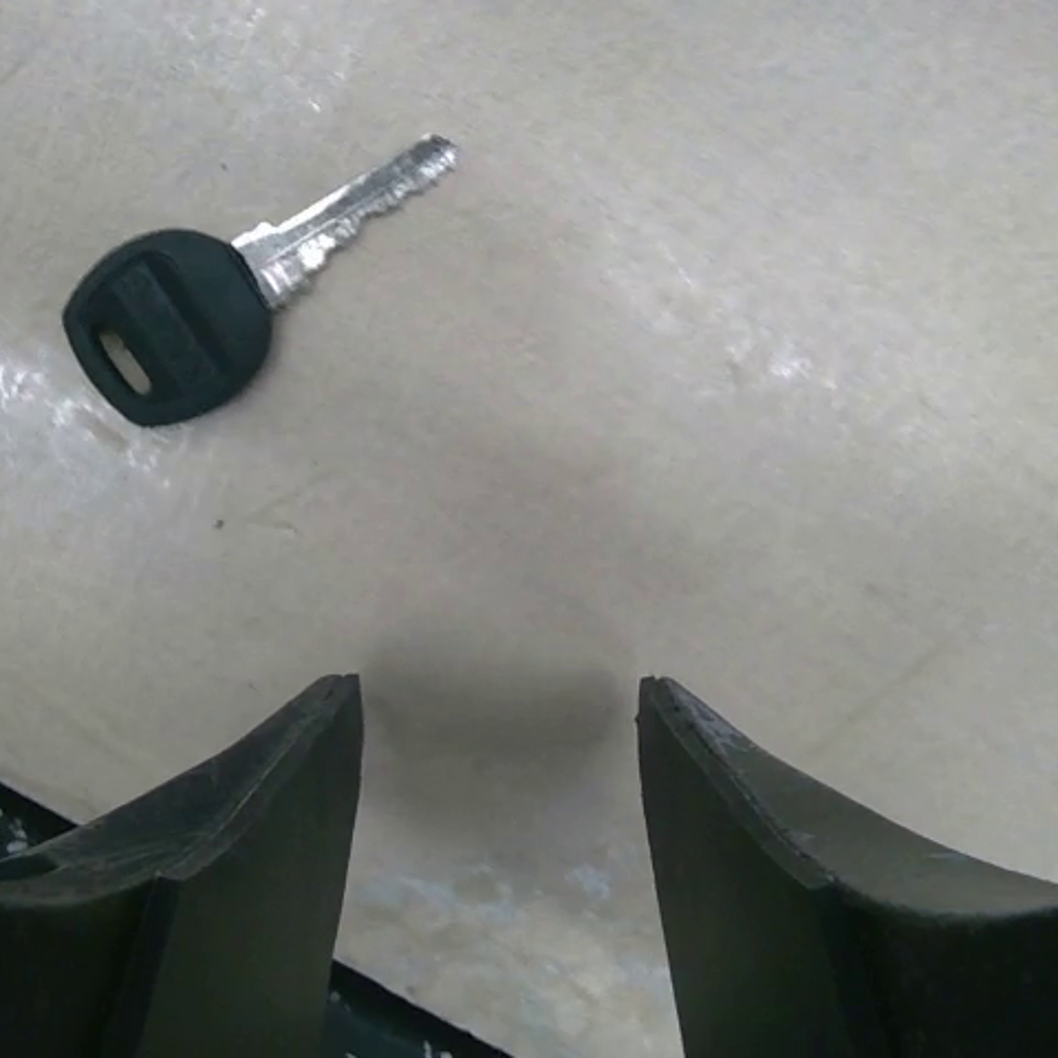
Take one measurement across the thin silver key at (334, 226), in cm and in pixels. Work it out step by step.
Physical size ≈ 3.5 cm
Endpoints: (253, 275), (456, 155)
Apparent size = √((456 − 253)² + (275 − 155)²) = 236 px
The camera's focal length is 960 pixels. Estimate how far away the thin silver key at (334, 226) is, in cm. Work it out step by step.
Distance = focal length × physical size / apparent size = 960 × 3.5 / 236 = 14.2 cm
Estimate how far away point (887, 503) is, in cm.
15.4
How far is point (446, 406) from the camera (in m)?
0.15
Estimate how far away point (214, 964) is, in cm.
7.4
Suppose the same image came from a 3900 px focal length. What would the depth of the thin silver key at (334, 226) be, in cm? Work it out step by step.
Distance = focal length × physical size / apparent size = 3900 × 3.5 / 236 = 57.8 cm
